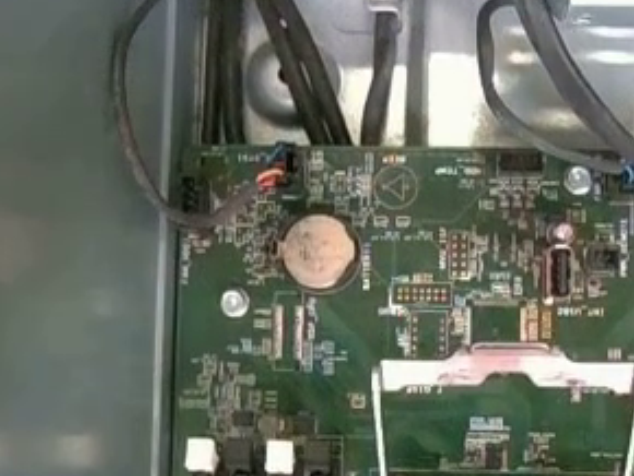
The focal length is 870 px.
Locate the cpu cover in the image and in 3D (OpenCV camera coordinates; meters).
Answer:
[508,363], at (0.051, 0.033, 0.225)

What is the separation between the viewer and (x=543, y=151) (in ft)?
0.768

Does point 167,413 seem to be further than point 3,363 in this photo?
Yes

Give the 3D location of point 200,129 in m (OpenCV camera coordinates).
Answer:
(-0.033, -0.032, 0.267)

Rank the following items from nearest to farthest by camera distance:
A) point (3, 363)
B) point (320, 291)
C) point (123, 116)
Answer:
point (3, 363)
point (123, 116)
point (320, 291)

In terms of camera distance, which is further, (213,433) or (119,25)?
(213,433)

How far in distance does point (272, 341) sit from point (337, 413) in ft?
0.088

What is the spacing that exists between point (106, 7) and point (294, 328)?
0.306 feet

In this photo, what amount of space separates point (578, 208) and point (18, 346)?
0.144 meters

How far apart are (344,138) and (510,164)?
0.166ft

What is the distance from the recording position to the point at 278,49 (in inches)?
10.27

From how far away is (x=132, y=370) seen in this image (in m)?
0.226

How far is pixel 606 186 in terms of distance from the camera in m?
0.232

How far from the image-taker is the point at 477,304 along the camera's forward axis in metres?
0.235

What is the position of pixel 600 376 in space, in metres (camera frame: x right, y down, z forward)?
(0.076, 0.037, 0.224)

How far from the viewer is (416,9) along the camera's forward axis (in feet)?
0.860

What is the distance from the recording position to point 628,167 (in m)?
0.230

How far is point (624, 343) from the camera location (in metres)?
0.227
